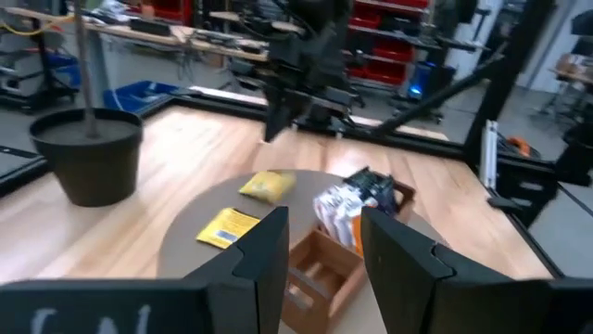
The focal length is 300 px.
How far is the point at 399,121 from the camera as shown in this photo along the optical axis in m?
0.696

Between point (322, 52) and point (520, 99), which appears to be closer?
point (322, 52)

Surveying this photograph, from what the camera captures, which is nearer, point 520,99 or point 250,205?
point 250,205

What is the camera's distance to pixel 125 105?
245.8 centimetres

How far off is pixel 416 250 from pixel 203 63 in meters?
4.039

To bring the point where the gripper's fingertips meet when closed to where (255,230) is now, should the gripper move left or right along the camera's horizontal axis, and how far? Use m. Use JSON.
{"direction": "left", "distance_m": 0.022}

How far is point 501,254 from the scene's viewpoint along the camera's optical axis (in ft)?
1.406

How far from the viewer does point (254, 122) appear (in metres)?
0.724

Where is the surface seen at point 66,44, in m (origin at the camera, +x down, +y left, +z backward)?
(-1.232, 2.282, -2.911)

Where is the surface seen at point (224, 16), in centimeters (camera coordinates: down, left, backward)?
(-183.2, 88.7, -356.2)

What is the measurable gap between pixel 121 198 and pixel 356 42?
13.147ft

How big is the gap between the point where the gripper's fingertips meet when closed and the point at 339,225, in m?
0.222

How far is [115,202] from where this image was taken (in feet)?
1.309

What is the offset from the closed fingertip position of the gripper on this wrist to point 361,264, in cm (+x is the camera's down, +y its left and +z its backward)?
(7.8, -5.4, -19.7)

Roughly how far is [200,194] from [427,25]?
13.382ft

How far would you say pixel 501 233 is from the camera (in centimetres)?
47.5

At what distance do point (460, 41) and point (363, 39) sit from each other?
1185 millimetres

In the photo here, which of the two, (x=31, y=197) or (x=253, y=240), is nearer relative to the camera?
(x=253, y=240)

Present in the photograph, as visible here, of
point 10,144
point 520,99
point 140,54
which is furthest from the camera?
point 520,99

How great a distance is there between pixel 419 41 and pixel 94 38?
3413mm

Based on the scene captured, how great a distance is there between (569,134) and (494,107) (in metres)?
0.202

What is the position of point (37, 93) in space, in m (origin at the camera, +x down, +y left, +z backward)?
(-0.629, 2.152, -2.444)

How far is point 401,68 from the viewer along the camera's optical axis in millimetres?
3927

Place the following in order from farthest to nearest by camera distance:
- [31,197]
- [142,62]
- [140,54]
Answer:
[140,54] > [142,62] > [31,197]

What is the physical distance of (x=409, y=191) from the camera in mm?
411

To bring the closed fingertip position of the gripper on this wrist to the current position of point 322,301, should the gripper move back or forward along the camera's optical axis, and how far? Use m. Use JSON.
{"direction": "forward", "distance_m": 0.145}

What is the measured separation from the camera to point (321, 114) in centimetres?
70.6
